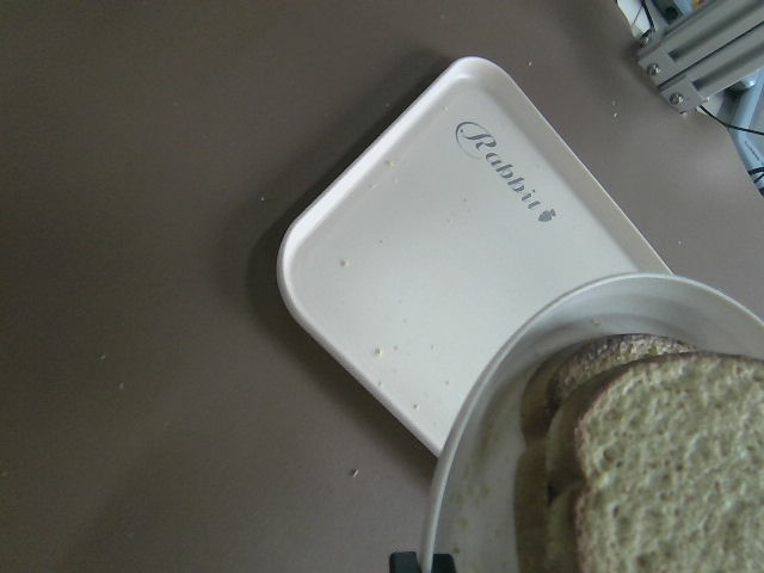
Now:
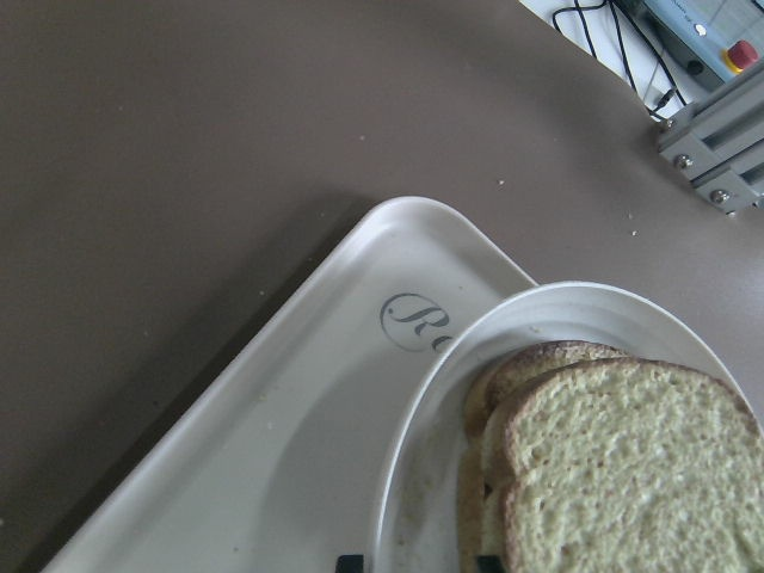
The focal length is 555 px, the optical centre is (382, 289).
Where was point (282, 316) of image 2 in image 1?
[403, 117]
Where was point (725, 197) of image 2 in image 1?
[680, 100]
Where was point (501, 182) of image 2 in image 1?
[530, 63]
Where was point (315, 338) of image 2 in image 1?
[418, 137]
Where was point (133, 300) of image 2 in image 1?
[317, 94]
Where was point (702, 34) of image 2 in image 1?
out of view
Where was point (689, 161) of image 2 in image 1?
[658, 69]
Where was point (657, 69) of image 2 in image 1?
[640, 11]
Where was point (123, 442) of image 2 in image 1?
[318, 172]
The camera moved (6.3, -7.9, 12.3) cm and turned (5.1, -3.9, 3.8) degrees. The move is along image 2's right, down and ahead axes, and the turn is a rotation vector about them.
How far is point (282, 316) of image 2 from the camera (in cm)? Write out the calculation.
Same point in image 1: (403, 117)
Lens distortion: small
With the camera's turn undone = (403, 117) rotated by (-5.1, 3.9, -3.8) degrees = (430, 167)
Parallax in y = 167 - 316 = -149 px
Pixels from centre = 167 - 289 = -122 px
Depth = (focal length × move down - pixels from centre × move ahead) / parallax = (555 × (-7.9) - (-122) × 12.3) / (-149) = (-4384.5 - (-1500.6)) / (-149) = -2883.9 / (-149) = 19.4 cm
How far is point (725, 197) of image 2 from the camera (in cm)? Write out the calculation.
Same point in image 1: (680, 100)
Lens distortion: small
With the camera's turn undone = (680, 100) rotated by (-5.1, 3.9, -3.8) degrees = (709, 127)
Parallax in y = 127 - 197 = -70 px
Pixels from centre = 127 - 289 = -162 px
Depth = (focal length × move down - pixels from centre × move ahead) / parallax = (555 × (-7.9) - (-162) × 12.3) / (-70) = (-4384.5 - (-1992.6)) / (-70) = -2391.9 / (-70) = 34.2 cm
